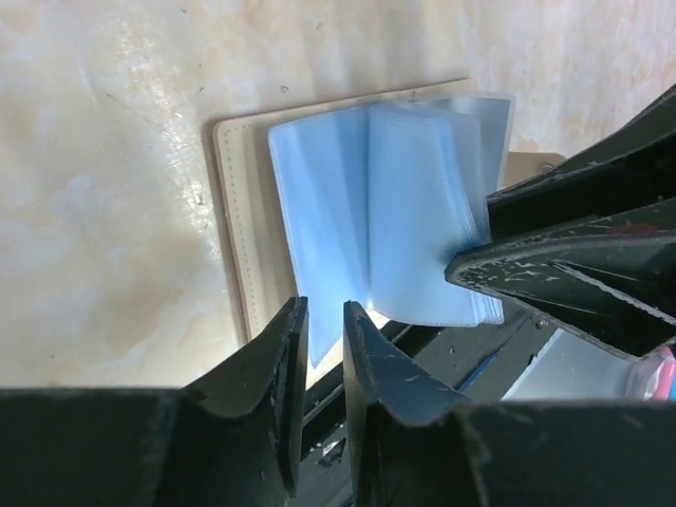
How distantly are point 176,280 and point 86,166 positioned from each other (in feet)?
0.158

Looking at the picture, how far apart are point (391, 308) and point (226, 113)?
107 mm

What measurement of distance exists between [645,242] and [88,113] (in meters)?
0.170

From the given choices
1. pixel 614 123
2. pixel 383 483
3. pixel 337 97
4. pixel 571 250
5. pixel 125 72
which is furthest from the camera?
pixel 614 123

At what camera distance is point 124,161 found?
0.447 ft

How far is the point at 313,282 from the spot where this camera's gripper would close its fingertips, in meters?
0.041

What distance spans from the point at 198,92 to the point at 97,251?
0.060 m

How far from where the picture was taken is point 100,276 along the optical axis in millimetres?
140

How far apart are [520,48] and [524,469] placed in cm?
29.5

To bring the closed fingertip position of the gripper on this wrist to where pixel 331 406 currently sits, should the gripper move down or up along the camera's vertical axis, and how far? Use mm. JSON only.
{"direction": "down", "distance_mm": 62}

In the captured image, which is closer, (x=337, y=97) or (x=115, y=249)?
(x=115, y=249)

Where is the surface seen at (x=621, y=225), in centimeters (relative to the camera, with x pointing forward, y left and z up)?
(14.6, -8.9, 0.9)

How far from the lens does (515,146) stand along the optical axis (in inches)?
11.78

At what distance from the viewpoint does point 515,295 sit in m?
0.170

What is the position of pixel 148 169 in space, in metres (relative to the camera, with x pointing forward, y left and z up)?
(0.142, 0.060, 0.027)

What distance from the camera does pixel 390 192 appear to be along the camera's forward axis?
7.30 inches

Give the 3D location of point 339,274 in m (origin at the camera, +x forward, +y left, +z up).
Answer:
(0.198, 0.000, -0.009)

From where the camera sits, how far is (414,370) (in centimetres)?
9.0

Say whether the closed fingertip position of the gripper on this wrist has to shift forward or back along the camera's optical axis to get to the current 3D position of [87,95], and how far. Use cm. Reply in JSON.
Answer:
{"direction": "back", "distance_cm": 2.4}

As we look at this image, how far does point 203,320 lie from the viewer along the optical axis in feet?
0.557

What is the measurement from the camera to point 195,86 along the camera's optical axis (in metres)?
0.146

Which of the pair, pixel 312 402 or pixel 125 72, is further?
pixel 312 402

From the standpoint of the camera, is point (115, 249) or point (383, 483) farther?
point (115, 249)

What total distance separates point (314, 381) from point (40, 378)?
12.1 centimetres

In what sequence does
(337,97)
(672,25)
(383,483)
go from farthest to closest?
1. (672,25)
2. (337,97)
3. (383,483)

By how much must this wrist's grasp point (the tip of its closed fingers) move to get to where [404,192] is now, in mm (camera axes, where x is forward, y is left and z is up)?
(31, -31, 43)

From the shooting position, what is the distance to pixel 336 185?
0.623 ft
